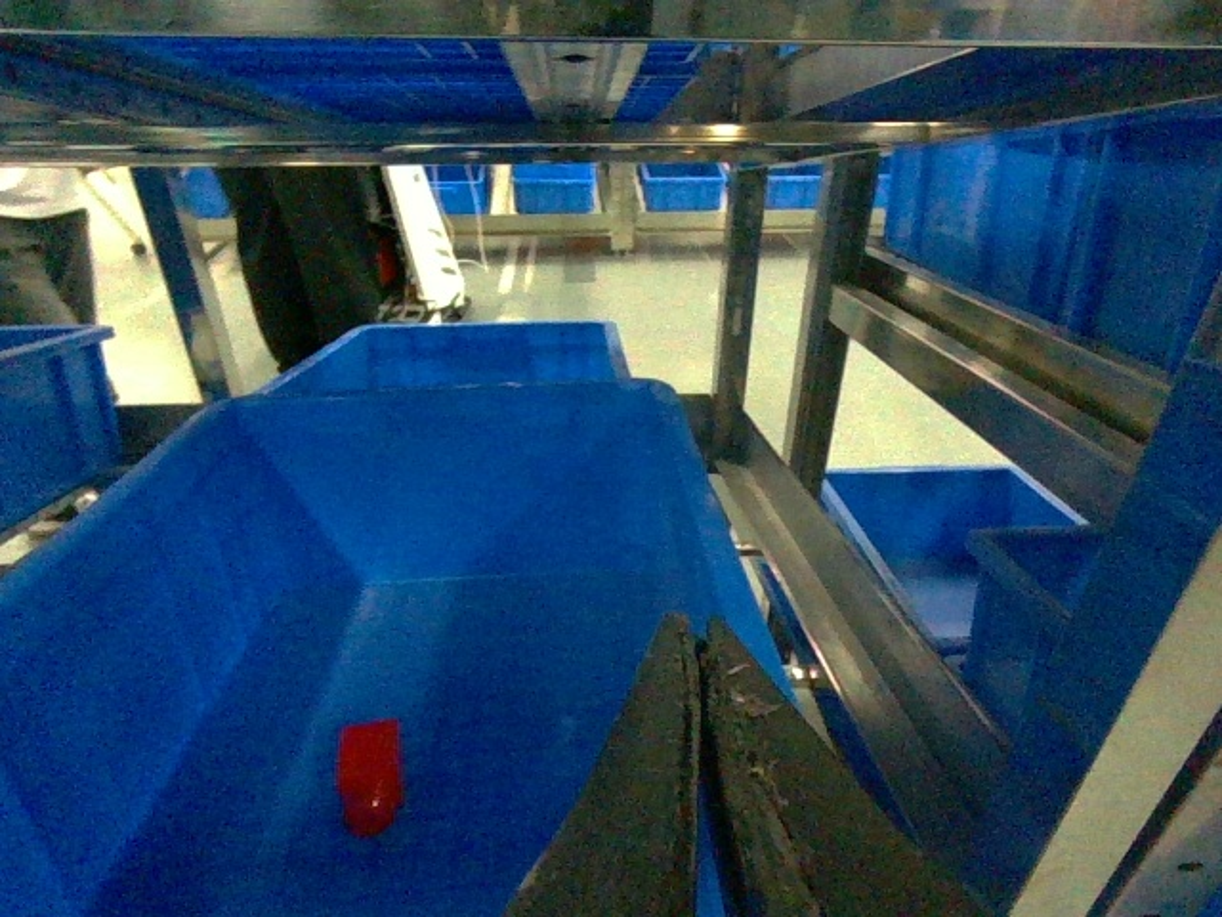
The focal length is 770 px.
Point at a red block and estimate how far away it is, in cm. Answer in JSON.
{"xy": [369, 774], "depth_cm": 39.7}
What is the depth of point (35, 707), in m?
0.337
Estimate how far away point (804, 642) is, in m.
0.643
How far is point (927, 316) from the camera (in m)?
0.767
